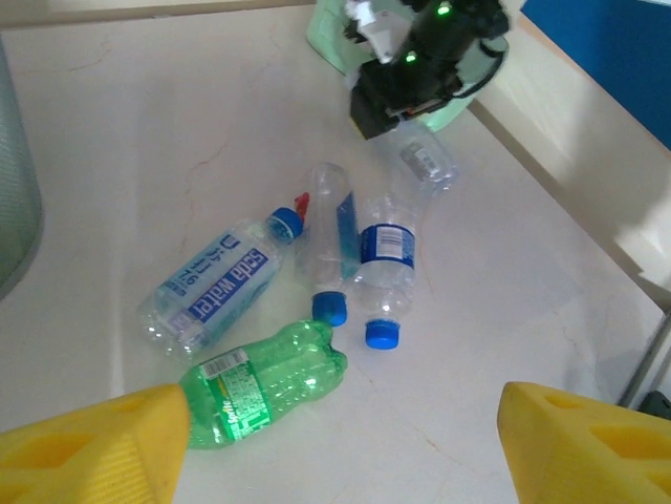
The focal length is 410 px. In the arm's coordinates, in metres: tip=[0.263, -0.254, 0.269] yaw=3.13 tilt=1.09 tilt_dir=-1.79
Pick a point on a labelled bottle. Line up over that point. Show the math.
Labelled bottle: pixel (192, 309)
Spot straight below the gripper: (215, 491)
Offset right in the picture ≈ -0.039 m
Offset up in the picture ≈ 0.108 m
Picture right, in the arm's axes = (cos(yaw), sin(yaw)) = (cos(3.13), sin(3.13)) = (-1.000, 0.012)
Picture up, in the arm's axes = (-sin(yaw), cos(yaw)) = (-0.012, -1.000)
Move = offset right · picture right + offset up · picture up = -0.039 · (-1.000, 0.012) + 0.108 · (-0.012, -1.000) = (0.038, -0.108) m
Target = tip + move = (0.263, -0.254) + (0.038, -0.108) = (0.301, -0.362) m
Distance to move = √(0.038² + (-0.108)²) = 0.114 m
Already lined up (within 0.02 m)? 0.114 ≥ 0.02, so no
